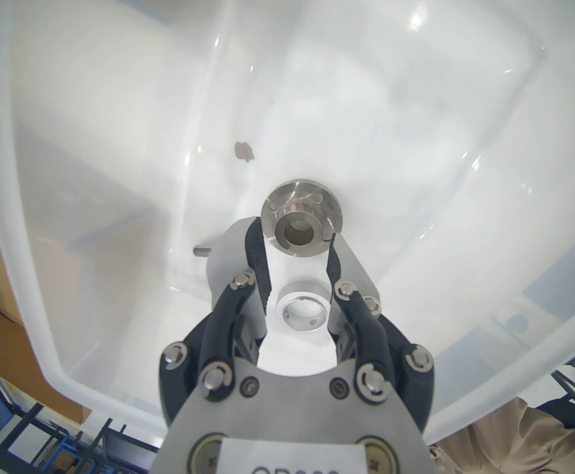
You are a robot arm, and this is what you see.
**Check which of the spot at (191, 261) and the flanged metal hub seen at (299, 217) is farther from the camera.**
the spot at (191, 261)

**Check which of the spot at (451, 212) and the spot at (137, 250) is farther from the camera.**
the spot at (137, 250)

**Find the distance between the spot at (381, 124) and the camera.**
4.9 inches

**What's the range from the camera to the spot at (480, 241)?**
5.6 inches

